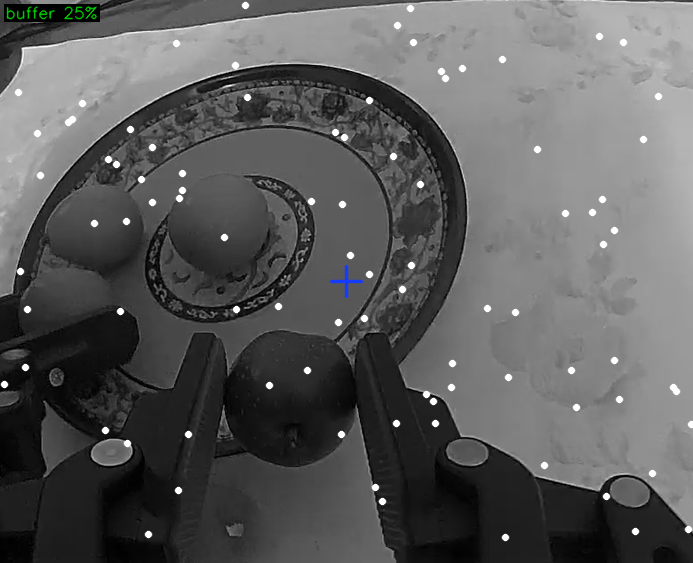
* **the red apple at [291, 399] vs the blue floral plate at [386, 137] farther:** the blue floral plate
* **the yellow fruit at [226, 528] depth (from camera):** 13.1 centimeters
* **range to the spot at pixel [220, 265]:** 18.3 centimeters
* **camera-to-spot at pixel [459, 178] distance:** 17.9 centimeters
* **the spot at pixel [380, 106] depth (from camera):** 21.3 centimeters
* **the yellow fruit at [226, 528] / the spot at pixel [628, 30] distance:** 27.9 centimeters
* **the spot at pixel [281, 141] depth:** 22.7 centimeters
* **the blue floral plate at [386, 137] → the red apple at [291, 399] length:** 12.8 centimeters
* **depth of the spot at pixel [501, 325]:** 16.9 centimeters
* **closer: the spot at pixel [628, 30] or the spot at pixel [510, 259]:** the spot at pixel [510, 259]
